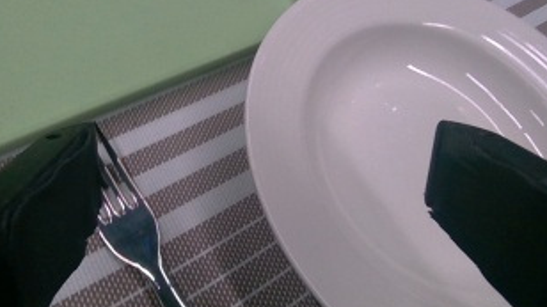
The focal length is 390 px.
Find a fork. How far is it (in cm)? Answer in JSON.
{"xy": [126, 224], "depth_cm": 17.1}
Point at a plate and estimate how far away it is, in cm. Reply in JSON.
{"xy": [391, 55], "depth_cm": 22.8}
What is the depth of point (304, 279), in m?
0.143
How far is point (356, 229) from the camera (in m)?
0.177
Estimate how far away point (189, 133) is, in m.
0.199
